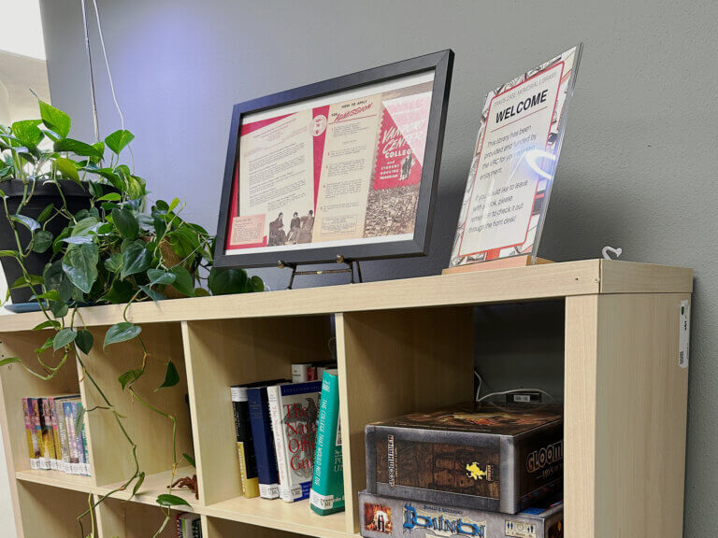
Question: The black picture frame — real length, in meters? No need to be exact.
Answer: Measured end to end, the black picture frame is approximately 0.5 m.

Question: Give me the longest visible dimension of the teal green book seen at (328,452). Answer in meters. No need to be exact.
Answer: The physical length of the teal green book seen at (328,452) comes to roughly 0.2 m.

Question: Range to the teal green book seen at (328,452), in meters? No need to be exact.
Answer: From the lens, the teal green book seen at (328,452) is about 1.5 m away.

